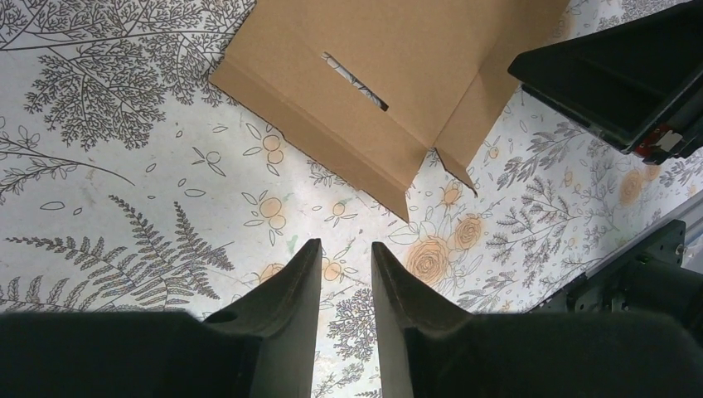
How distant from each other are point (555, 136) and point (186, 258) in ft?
0.96

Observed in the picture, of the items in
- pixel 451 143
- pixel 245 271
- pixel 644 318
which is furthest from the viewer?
pixel 451 143

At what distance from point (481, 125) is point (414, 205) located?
72 mm

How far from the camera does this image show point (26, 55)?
146mm

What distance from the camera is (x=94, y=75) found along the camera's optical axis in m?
0.16

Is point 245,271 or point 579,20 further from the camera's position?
point 579,20

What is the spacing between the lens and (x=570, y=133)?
0.31m

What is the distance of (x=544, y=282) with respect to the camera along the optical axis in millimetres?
341

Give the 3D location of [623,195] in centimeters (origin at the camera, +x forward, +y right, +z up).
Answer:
(36.6, 28.1, 0.8)

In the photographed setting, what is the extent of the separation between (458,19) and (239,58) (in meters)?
0.14

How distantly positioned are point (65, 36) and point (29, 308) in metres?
0.12

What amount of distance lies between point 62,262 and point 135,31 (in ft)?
0.37

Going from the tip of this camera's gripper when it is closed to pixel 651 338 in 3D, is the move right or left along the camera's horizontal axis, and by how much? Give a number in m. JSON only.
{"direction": "right", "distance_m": 0.029}

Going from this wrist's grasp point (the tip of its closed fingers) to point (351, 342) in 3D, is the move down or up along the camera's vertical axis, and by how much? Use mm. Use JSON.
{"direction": "down", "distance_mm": 82}

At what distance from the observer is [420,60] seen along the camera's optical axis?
219 mm

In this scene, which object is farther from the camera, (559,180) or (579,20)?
(559,180)

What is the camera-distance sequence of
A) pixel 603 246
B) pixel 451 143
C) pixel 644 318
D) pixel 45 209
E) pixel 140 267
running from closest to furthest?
pixel 644 318, pixel 45 209, pixel 140 267, pixel 451 143, pixel 603 246

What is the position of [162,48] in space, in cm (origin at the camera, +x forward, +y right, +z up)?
(16.5, -8.9, 7.2)

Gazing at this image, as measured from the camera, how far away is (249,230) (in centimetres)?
20.3

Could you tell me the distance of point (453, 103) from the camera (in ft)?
0.77

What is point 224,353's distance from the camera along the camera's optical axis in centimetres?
4.4

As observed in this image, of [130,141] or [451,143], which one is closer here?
[130,141]

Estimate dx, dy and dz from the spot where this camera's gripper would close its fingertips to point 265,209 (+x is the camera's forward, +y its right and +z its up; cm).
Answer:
(5.6, -4.8, 1.5)

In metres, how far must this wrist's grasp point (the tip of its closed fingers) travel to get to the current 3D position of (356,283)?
0.10

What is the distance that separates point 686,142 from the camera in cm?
17.2

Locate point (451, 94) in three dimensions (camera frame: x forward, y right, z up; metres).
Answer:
(0.232, 0.064, 0.071)

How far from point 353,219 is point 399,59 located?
103 millimetres
